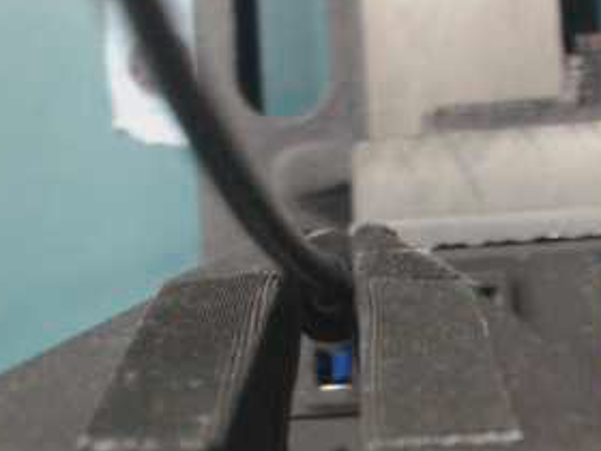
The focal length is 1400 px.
I need to know if the surface at column 385, row 67 is closer than 500 millimetres to the camera. Reply YES or NO.
=> YES.
Estimate the distance that separates the surface at column 380, row 153 and the end port at column 333, row 364. (in millimetres) A rough figure will do.
=> Somewhere around 32 millimetres.
Which of the end port at column 333, row 364 and the surface at column 550, row 95 is at the greater distance from the camera?
=> The more distant is the surface at column 550, row 95.
What depth would a depth sensor at the camera report for the surface at column 108, row 245 (millimetres)? A rough figure will do.
=> 265 millimetres, roughly.
farther from camera: the surface at column 172, row 183 or the surface at column 380, row 153?
=> the surface at column 172, row 183
The surface at column 580, row 243: more than 500 millimetres from the lens or not? Reply YES or NO.
=> NO.
